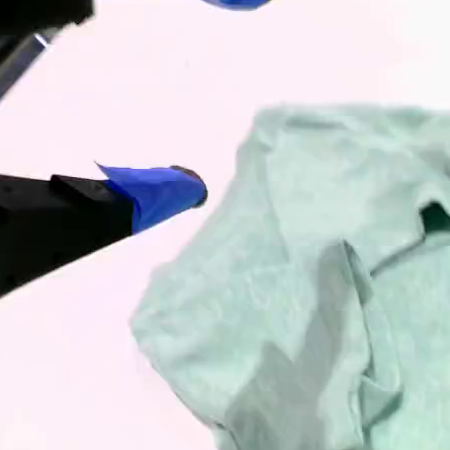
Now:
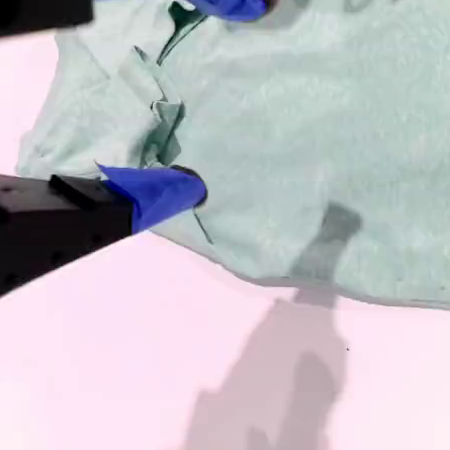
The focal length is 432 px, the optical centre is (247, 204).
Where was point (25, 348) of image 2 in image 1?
out of view
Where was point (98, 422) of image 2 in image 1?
out of view
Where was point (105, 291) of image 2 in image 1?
out of view
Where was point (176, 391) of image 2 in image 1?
out of view
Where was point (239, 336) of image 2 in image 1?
out of view
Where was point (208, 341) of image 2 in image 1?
out of view
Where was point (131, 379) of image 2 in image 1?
out of view
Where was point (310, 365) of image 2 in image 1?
out of view
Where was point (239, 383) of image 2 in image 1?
out of view
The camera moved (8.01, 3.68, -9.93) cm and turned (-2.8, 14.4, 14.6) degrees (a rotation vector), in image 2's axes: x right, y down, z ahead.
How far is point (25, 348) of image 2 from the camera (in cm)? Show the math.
Same point in image 1: out of view, so can't triangulate
Depth by eye: about 26.9 cm
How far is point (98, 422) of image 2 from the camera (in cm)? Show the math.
Same point in image 1: out of view, so can't triangulate
Depth by eye: about 21.6 cm
